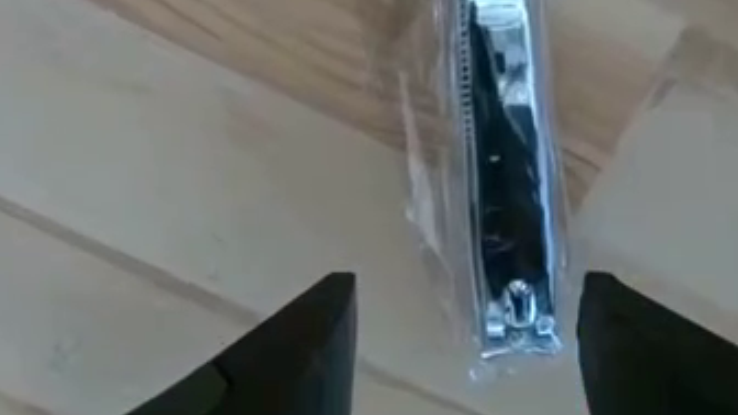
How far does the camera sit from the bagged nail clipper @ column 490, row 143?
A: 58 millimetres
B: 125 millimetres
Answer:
B
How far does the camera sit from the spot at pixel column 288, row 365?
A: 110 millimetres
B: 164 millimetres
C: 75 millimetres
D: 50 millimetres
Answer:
C
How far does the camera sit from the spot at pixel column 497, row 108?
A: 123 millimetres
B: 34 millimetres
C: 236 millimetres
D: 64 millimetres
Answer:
A
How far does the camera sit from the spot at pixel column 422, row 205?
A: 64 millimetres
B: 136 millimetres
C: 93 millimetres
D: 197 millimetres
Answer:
B
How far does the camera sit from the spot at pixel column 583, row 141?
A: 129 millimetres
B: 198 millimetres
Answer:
A
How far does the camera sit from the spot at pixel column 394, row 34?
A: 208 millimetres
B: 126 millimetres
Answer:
B
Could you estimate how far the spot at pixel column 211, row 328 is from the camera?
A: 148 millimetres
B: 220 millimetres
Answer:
A
